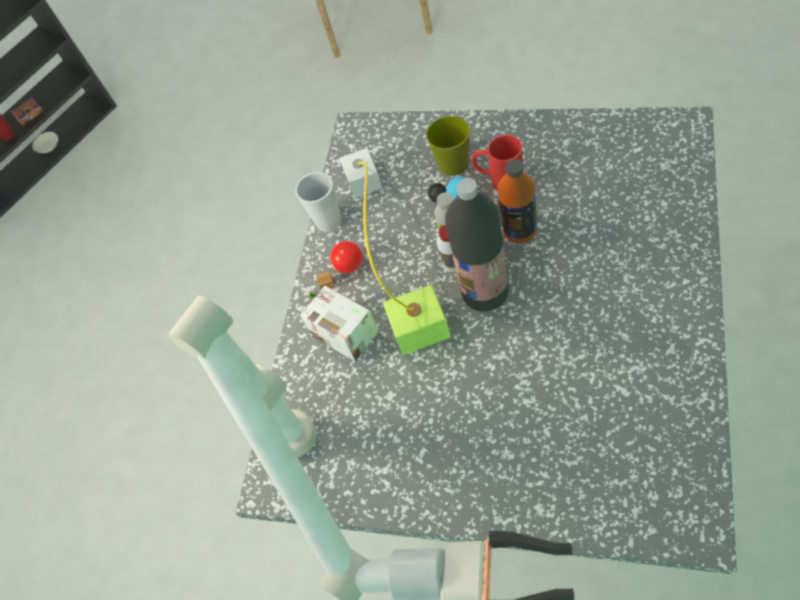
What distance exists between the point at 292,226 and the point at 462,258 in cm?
153.4

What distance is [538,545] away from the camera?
1.078 m

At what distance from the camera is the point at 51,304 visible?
276.5cm

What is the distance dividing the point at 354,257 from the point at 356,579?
61.3cm

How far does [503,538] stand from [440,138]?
2.738 feet

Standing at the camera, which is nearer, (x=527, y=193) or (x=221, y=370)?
(x=221, y=370)

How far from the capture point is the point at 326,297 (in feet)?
4.652

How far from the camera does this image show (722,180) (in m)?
2.515

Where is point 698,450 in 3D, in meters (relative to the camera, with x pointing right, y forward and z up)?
(0.471, 1.238, -0.237)

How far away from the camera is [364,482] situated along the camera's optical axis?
51.66 inches

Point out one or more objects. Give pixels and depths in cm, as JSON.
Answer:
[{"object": "bottle", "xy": [477, 248], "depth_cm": 126.3}, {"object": "cup", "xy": [449, 137], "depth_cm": 160.6}]

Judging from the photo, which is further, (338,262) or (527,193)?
(338,262)

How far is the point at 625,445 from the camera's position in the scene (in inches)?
49.73

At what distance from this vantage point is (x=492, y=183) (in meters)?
1.569

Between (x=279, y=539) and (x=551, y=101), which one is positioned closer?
(x=279, y=539)

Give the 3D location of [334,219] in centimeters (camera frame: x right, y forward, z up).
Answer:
(-13.1, 157.1, 16.1)

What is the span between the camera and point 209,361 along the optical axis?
104.5 cm

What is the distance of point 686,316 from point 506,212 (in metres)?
0.362
